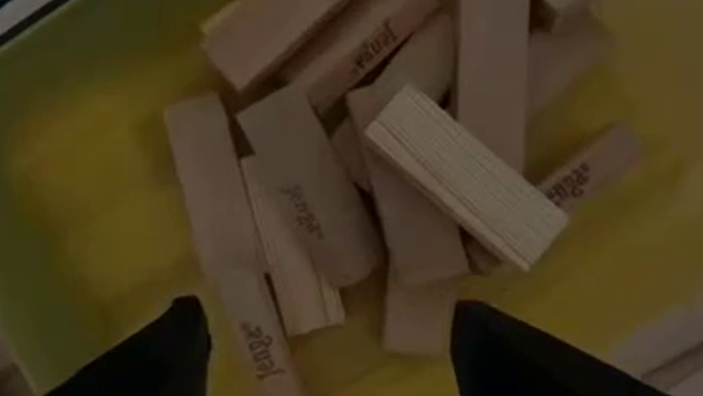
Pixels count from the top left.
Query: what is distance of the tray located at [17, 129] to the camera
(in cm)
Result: about 23.9 cm
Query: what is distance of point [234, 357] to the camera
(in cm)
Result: about 24.6 cm
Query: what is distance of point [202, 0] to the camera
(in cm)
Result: about 23.8 cm
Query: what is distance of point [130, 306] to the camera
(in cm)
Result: about 24.6 cm
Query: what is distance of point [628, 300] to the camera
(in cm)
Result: about 25.7 cm
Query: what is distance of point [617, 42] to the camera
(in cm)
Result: about 25.7 cm
